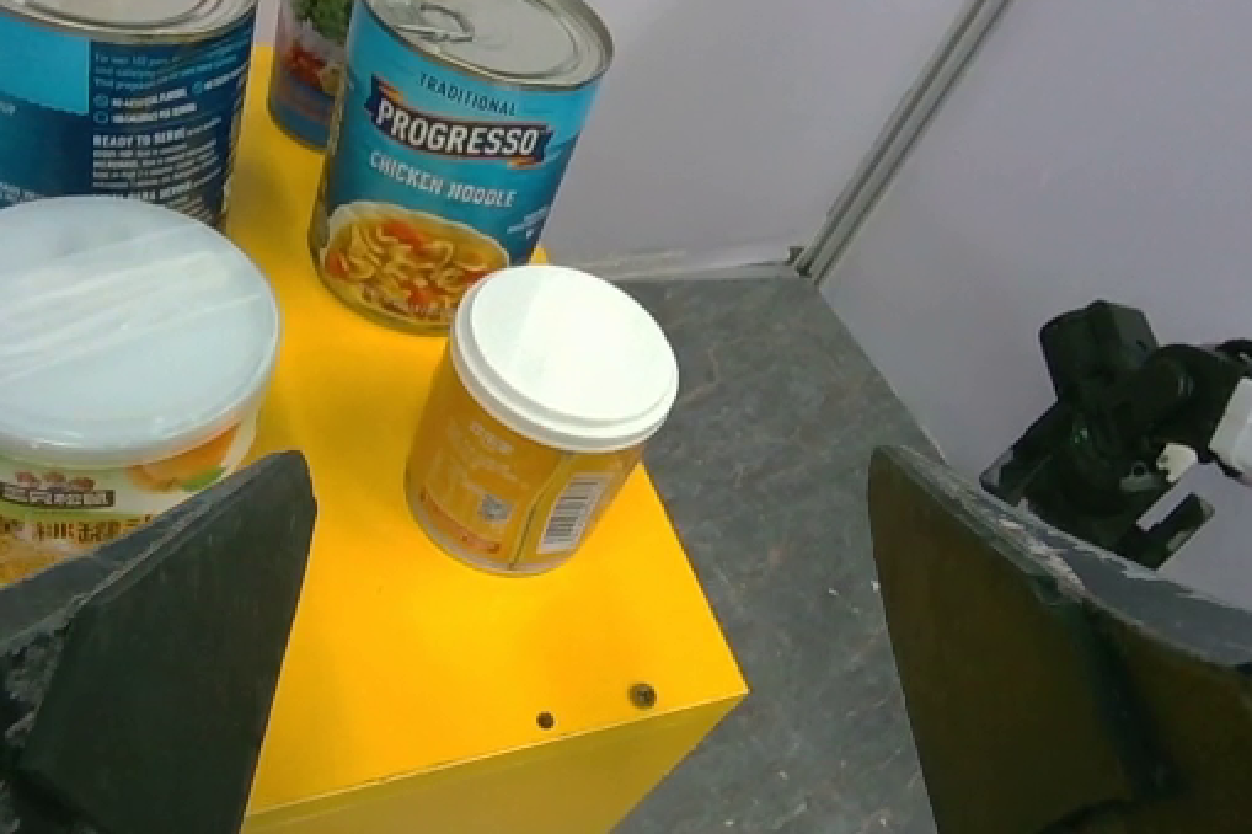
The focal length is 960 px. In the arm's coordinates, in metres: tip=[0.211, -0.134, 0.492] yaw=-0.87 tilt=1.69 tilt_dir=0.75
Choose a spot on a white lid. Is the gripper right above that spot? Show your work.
White lid: at (84, 333)
Going straight down, the gripper lands at: (401, 808)
Error right in the picture ≈ -0.092 m
Error up in the picture ≈ 0.052 m
Picture right, in the arm's axes = (cos(yaw), sin(yaw)) = (cos(-0.87), sin(-0.87)) = (0.645, -0.764)
Picture up, in the arm's axes = (-sin(yaw), cos(yaw)) = (0.764, 0.645)
Move = error right × picture right + error up × picture up = -0.092 × (0.645, -0.764) + 0.052 × (0.764, 0.645) = (-0.020, 0.104) m
Goal = tip + move = (0.211, -0.134) + (-0.020, 0.104) = (0.191, -0.030) m
Length of the move = √((-0.020)² + 0.104²) = 0.106 m
Lined up (within 0.02 m)? 0.106 ≥ 0.02, so no
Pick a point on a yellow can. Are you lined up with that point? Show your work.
Yellow can: at (554, 385)
Going straight down, the gripper lands at: (401, 808)
Error right in the picture ≈ 0.013 m
Error up in the picture ≈ 0.084 m
Picture right, in the arm's axes = (cos(yaw), sin(yaw)) = (cos(-0.87), sin(-0.87)) = (0.645, -0.764)
Picture up, in the arm's axes = (-sin(yaw), cos(yaw)) = (0.764, 0.645)
Move = error right × picture right + error up × picture up = 0.013 × (0.645, -0.764) + 0.084 × (0.764, 0.645) = (0.073, 0.044) m
Goal = tip + move = (0.211, -0.134) + (0.073, 0.044) = (0.284, -0.090) m
Length of the move = √(0.073² + 0.044²) = 0.085 m
Lined up (within 0.02 m)? 0.085 ≥ 0.02, so no
